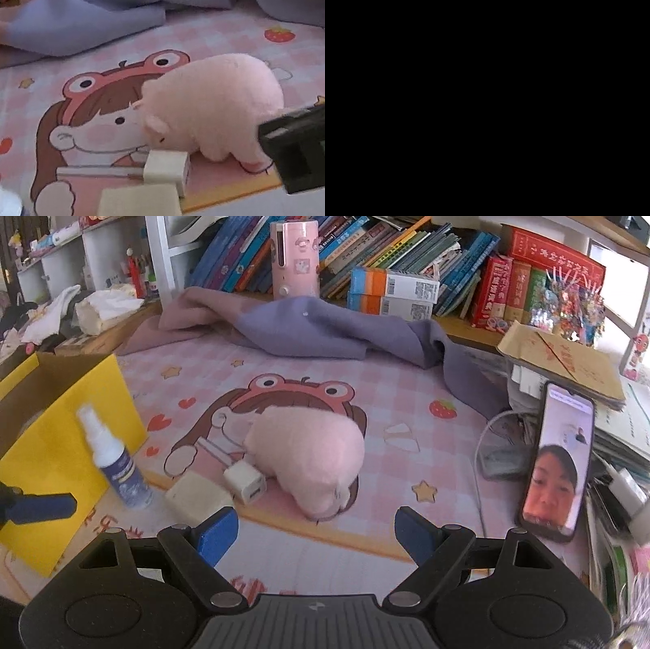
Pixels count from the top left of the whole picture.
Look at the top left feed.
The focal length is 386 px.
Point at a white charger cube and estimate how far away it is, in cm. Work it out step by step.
Location: (166, 168)
Edges: (142, 169), (186, 175)
Size in the image = sqrt((186 - 142)**2 + (175 - 169)**2) = 44 px
Physical size ~ 3.1 cm
Depth = focal length * physical size / size in the image = 386 * 3.1 / 44 = 27.2 cm
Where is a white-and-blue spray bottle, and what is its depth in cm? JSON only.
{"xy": [0, 208], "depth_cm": 18.7}
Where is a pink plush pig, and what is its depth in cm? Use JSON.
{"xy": [214, 110], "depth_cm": 25.5}
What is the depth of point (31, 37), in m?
0.419
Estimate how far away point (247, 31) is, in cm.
43.5
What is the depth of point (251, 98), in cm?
24.9
